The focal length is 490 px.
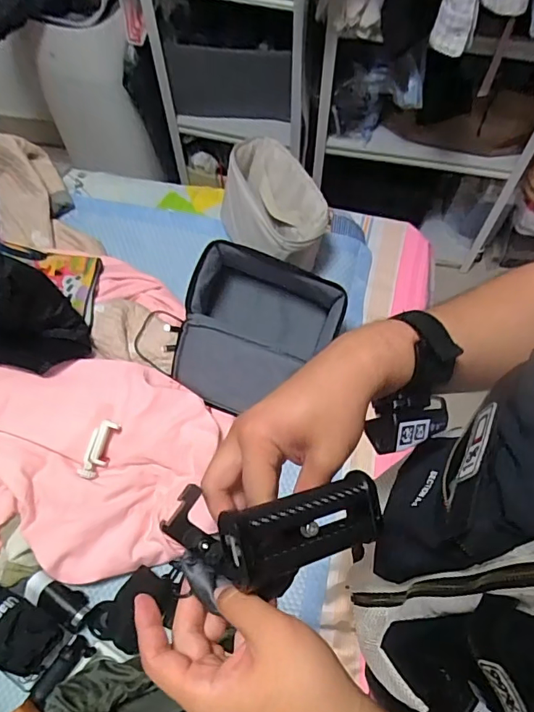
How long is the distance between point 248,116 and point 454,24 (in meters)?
0.724

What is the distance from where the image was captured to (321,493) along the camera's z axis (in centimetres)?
30.0

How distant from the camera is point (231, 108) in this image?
1.663 meters

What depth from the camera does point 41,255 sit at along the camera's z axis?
987 mm

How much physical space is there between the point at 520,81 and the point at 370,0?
1.385ft

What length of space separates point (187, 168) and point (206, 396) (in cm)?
115.4

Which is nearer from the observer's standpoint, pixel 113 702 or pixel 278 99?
pixel 113 702

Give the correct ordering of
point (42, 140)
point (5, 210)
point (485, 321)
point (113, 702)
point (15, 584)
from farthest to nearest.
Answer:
point (42, 140) → point (5, 210) → point (15, 584) → point (113, 702) → point (485, 321)

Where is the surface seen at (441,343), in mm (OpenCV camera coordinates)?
(124, -4, 354)

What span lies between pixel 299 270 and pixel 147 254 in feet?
1.237

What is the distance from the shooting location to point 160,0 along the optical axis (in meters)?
1.472

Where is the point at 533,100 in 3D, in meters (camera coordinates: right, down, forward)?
(0.681, -0.617, 1.396)

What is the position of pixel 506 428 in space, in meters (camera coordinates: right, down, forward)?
(0.150, 0.048, 0.298)

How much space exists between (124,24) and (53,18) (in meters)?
0.195

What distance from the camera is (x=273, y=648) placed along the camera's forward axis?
24.4 centimetres

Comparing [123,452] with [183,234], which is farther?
[183,234]

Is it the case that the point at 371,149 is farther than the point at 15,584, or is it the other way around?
the point at 371,149

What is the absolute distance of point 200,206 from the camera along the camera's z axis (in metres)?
1.133

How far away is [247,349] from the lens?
0.850m

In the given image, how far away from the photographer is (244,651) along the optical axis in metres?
0.249

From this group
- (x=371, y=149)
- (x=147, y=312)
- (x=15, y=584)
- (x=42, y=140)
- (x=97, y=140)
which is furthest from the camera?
(x=42, y=140)

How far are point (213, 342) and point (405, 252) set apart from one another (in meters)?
0.498

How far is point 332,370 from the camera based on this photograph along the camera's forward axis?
32.7 centimetres
